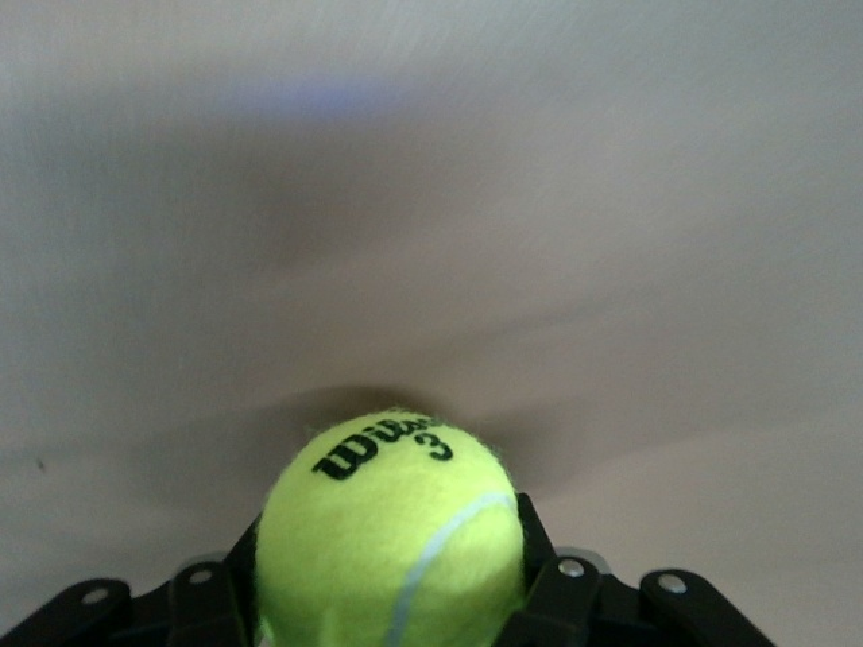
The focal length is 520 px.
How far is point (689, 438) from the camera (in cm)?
18.0
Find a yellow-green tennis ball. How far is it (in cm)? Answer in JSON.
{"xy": [391, 538], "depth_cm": 11.0}
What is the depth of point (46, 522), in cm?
17.1
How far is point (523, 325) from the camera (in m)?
0.15
